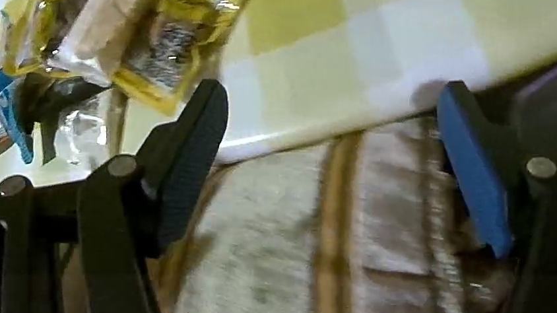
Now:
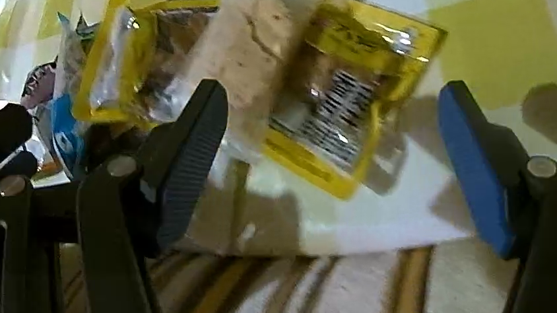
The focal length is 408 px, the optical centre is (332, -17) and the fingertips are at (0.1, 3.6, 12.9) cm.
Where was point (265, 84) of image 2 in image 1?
[116, 34]
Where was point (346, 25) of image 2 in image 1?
out of view
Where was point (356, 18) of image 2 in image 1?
out of view
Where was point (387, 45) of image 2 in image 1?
[207, 3]
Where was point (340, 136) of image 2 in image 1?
[168, 70]
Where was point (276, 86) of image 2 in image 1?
[126, 37]
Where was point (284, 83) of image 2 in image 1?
[134, 36]
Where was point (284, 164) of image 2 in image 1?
[131, 92]
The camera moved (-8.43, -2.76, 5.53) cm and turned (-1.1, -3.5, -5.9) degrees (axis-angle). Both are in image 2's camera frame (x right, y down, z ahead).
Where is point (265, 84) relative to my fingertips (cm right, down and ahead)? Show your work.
Same point in image 1: (116, 34)
Lens distortion: too large to triangulate
Depth ≈ 15.7 cm
Right of the camera ≈ -2.7 cm
Down from the camera ≈ 4.0 cm
From the fingertips = (right, down, depth) − fingertips = (-2.7, 4.0, 15.7) − (0.1, 3.6, 12.9) = (-2.8, 0.4, 2.8) cm
Would closing now pinch that exact spot? no
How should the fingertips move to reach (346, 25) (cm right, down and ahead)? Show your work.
Same point in image 1: out of view, so can't triangulate
Depth ≈ 18.8 cm
Right of the camera = (x − centre x) × depth ÷ focal length = (346 − 332) × 18.8 ÷ 408 = 0.6 cm
Down from the camera = (y − centre y) × depth ÷ focal length = (25 − (-17)) × 18.8 ÷ 408 = 1.9 cm
From the fingertips = (right, down, depth) − fingertips = (0.6, 1.9, 18.8) − (0.1, 3.6, 12.9) = (0.5, -1.7, 5.9) cm
Would closing now pinch that exact spot? no
